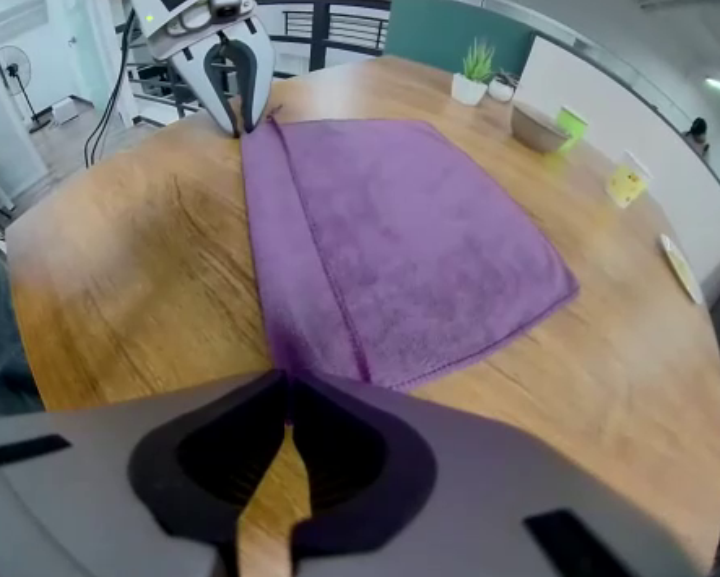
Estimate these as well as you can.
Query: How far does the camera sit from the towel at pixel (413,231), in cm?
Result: 18.0
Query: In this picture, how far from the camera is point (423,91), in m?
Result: 0.398
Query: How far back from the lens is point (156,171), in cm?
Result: 16.0
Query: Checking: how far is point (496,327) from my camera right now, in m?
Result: 0.154
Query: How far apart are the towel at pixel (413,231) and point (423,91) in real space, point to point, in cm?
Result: 41.1
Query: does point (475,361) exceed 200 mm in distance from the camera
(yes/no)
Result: No.
